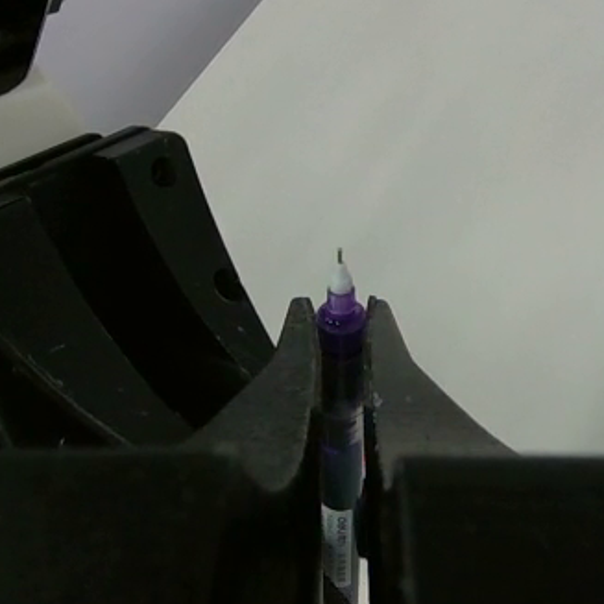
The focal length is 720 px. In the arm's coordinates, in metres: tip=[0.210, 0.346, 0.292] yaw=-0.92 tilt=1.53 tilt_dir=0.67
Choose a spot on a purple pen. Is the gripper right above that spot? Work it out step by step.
Purple pen: pixel (340, 318)
Going straight down, the gripper lands at: (577, 580)
Gap right in the image: about 0.008 m (as if seen from straight overhead; perspective puts the point's pixel left of the landing spot)
Gap up in the image: about -0.011 m (as if seen from straight overhead; perspective puts the point's pixel above the landing spot)
Image right, in the arm's axes = (cos(yaw), sin(yaw)) = (cos(-0.92), sin(-0.92)) = (0.606, -0.796)
Image up, in the arm's axes = (-sin(yaw), cos(yaw)) = (0.796, 0.606)
Move = gap right * image right + gap up * image up = 0.008 * (0.606, -0.796) + (-0.011) * (0.796, 0.606) = (-0.004, -0.013) m
Goal = tip + move = (0.210, 0.346) + (-0.004, -0.013) = (0.206, 0.333) m
Distance to move = sqrt((-0.004)^2 + (-0.013)^2) = 0.014 m
Lined up (within 0.02 m)? 0.014 < 0.02, so yes
